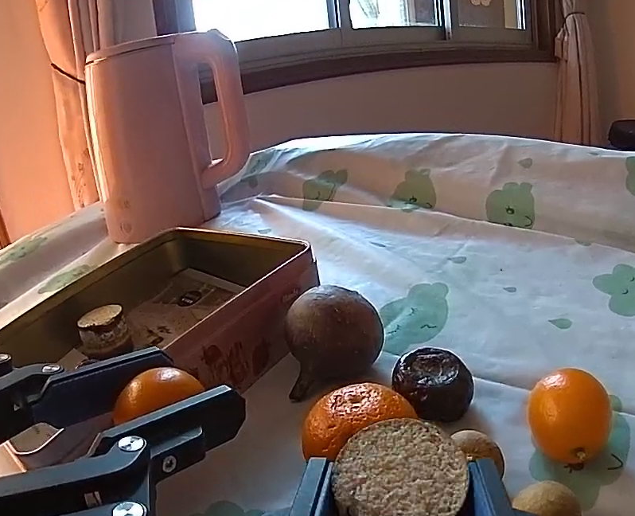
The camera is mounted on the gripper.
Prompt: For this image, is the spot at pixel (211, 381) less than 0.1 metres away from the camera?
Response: No.

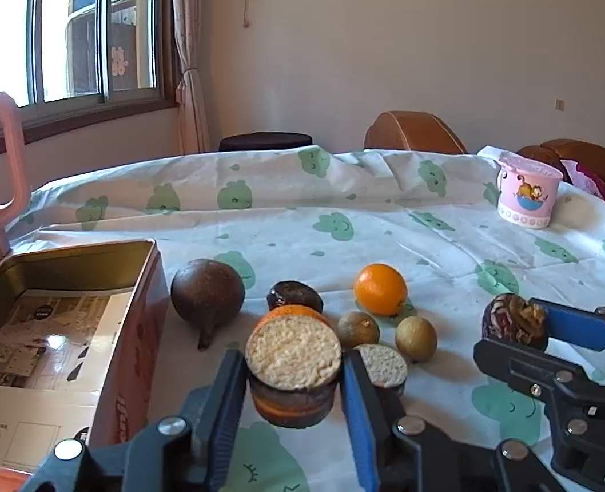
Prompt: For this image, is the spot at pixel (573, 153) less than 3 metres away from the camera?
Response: Yes.

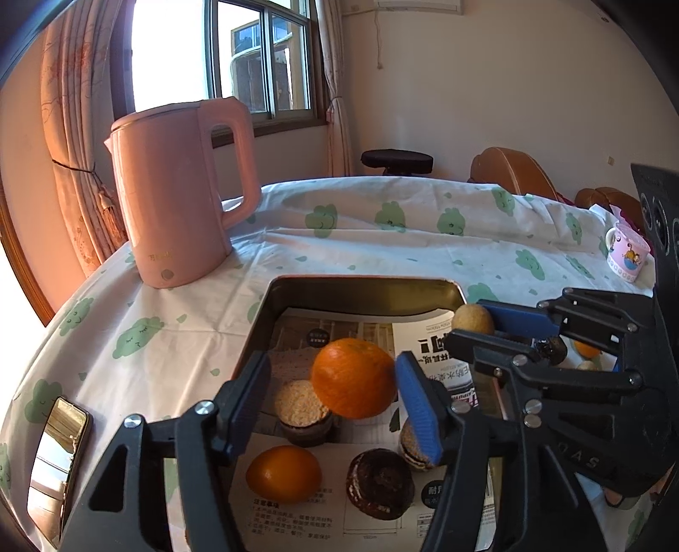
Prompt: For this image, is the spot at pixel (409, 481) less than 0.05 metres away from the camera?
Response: No.

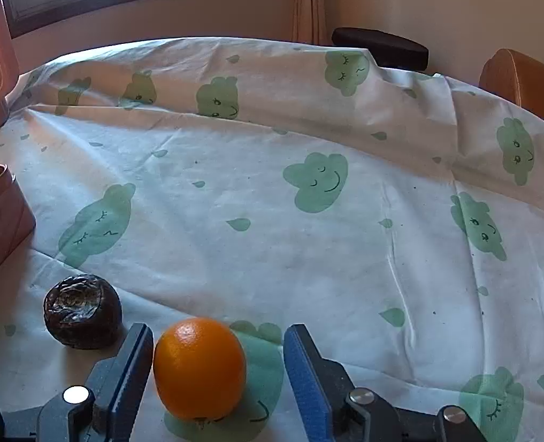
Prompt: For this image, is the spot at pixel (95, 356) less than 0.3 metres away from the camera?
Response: Yes.

